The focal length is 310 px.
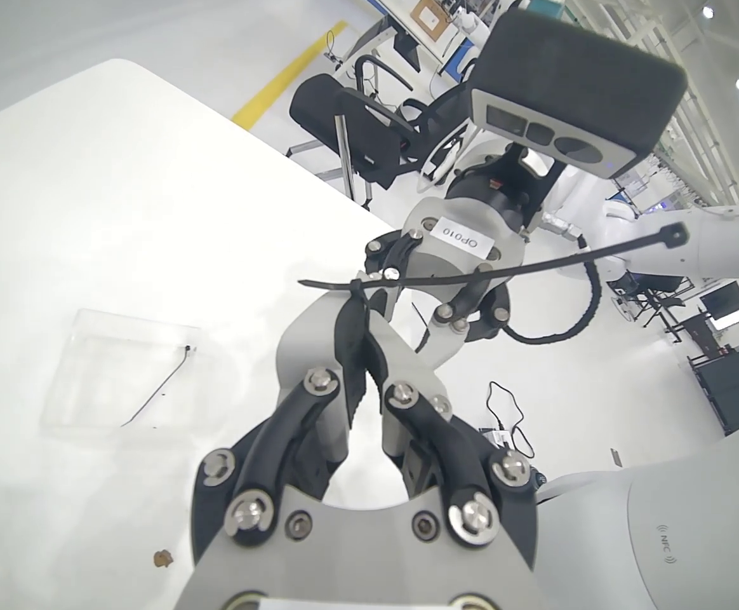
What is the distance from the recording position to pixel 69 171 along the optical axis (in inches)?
11.88

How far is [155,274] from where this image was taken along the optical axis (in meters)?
0.310

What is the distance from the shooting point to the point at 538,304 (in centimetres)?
275.9

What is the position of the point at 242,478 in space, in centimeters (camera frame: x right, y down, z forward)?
(-2.7, 3.7, 6.2)

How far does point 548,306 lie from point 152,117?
124.48 inches

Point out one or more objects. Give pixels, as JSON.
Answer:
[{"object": "zip tie", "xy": [524, 269]}]

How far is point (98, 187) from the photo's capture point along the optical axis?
315mm

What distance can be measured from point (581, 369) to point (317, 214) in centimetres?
285.9

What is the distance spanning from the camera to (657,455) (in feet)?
8.320

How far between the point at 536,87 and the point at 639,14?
6.719 meters

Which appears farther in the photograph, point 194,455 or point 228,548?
point 194,455

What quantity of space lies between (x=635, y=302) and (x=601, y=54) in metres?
5.661

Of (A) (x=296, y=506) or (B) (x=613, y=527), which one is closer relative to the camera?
(A) (x=296, y=506)

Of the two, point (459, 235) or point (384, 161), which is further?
point (384, 161)

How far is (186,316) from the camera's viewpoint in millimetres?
307

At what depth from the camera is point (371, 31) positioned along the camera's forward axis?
7.596ft

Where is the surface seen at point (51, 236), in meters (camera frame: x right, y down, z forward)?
(-0.300, -0.065, 0.263)

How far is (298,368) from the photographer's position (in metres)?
0.095
